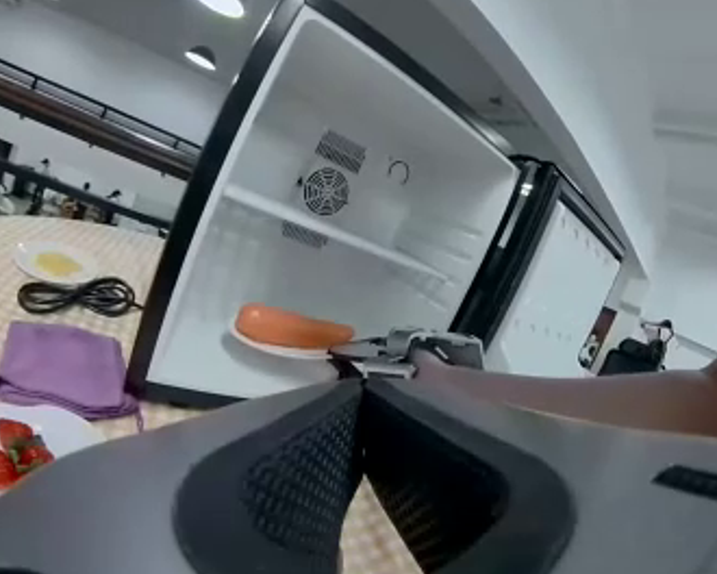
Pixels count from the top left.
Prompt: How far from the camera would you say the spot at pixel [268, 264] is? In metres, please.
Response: 0.546

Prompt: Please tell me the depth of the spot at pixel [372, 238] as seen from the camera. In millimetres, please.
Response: 604

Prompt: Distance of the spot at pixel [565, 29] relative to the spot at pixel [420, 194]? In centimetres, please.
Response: 193.9

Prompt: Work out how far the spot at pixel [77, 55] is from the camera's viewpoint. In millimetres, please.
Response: 3277

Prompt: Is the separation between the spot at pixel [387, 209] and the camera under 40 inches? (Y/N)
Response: Y.

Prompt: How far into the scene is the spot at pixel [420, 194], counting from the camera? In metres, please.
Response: 0.596

